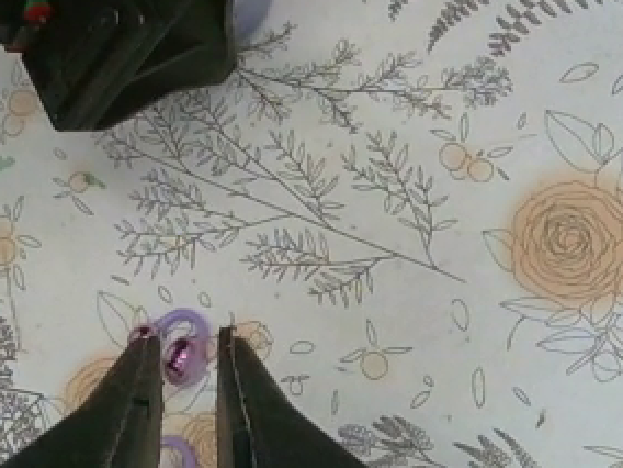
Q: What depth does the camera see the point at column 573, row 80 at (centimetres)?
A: 30.5
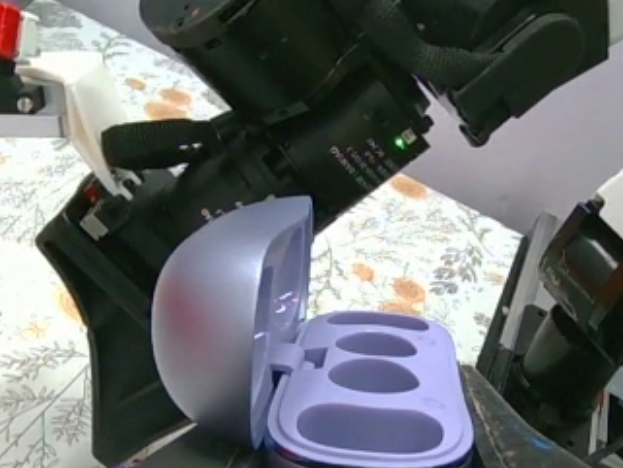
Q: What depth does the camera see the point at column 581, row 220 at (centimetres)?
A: 47.0
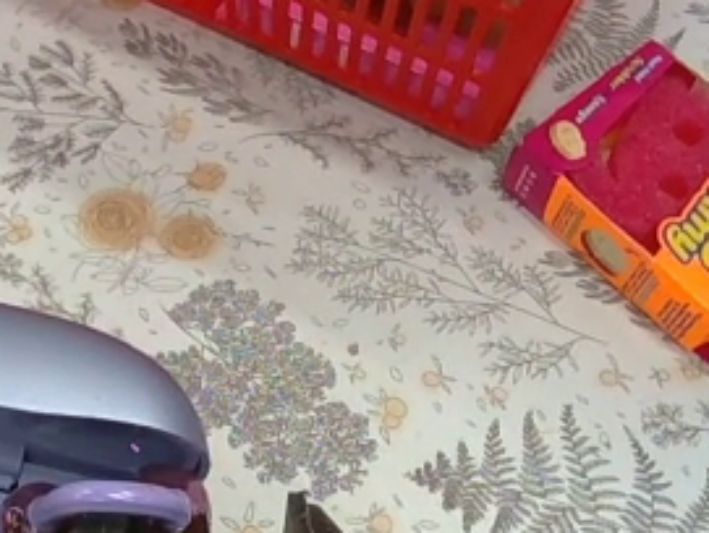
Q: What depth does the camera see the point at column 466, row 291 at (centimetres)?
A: 54.6
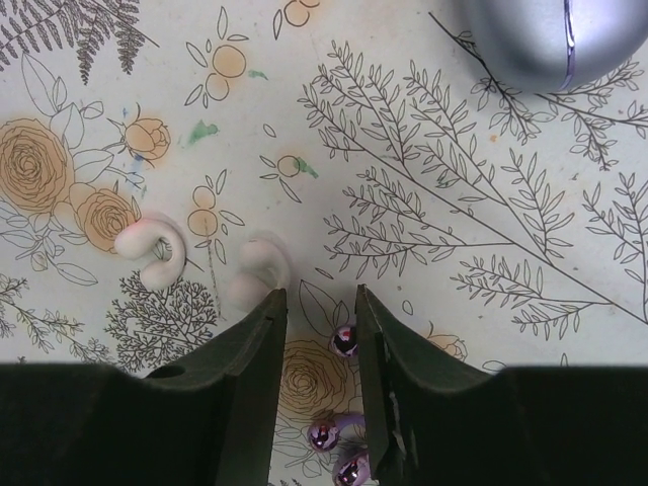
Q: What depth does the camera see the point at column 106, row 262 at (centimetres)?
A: 17.0
